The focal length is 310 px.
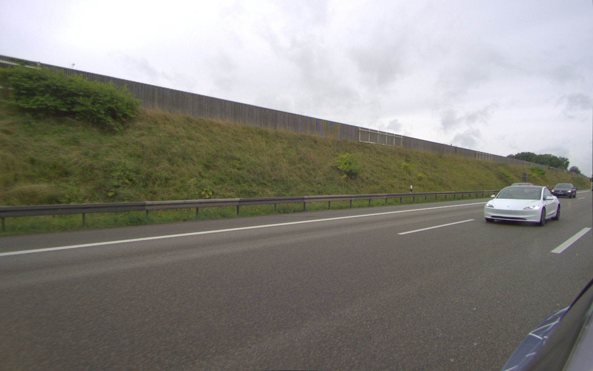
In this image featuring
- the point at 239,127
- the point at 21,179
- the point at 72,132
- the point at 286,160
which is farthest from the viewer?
the point at 239,127

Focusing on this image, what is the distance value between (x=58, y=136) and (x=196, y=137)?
785 cm

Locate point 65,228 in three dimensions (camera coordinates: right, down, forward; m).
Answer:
(-7.37, 1.47, 9.97)

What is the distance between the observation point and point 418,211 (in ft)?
51.1

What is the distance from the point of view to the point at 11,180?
12.3 metres

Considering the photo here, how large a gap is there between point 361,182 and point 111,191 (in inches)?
775

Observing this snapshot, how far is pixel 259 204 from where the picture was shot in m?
15.7

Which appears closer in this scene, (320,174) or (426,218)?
(426,218)

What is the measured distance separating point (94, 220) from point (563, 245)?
544 inches

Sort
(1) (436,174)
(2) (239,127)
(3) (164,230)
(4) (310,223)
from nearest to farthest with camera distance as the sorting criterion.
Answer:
(3) (164,230) → (4) (310,223) → (2) (239,127) → (1) (436,174)

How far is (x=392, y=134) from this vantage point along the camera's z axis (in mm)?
43882

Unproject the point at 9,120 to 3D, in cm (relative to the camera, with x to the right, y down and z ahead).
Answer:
(-1406, -296, 1523)

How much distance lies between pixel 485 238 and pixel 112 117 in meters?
20.3

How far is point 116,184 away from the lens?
14.2 metres

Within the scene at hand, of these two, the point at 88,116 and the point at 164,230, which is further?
the point at 88,116

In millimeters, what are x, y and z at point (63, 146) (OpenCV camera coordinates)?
(-11354, -1708, 15187)

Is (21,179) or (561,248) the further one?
(21,179)

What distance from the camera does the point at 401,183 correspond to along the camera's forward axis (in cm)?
3166

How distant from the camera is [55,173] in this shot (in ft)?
44.9

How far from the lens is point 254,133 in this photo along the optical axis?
26199 millimetres

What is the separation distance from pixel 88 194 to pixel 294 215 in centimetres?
880

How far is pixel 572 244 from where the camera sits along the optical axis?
7495 millimetres

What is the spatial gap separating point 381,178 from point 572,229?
20.8 meters
